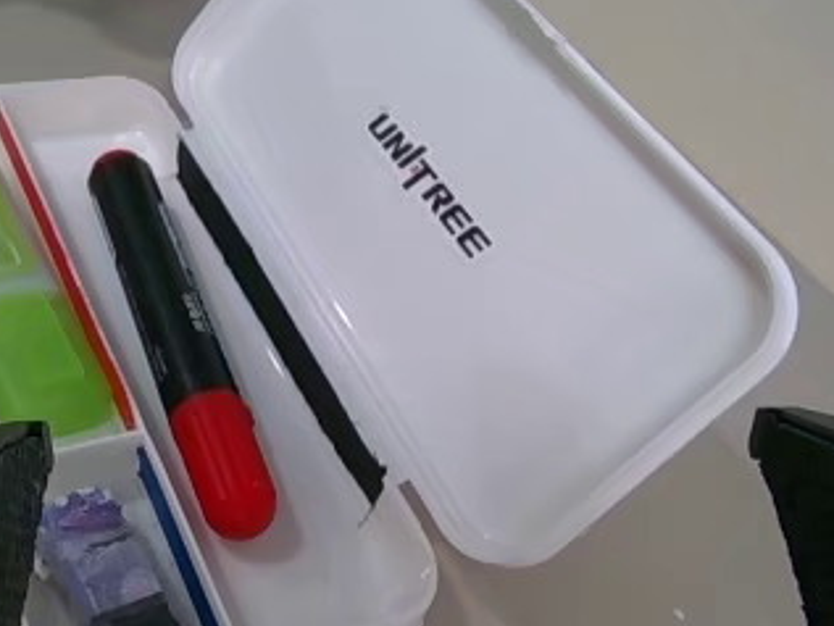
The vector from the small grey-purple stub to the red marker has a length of 7.0 centimeters.
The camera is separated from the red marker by 26.1 centimeters.
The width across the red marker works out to 1.8 centimeters.
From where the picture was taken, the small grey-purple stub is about 21.4 centimeters away.
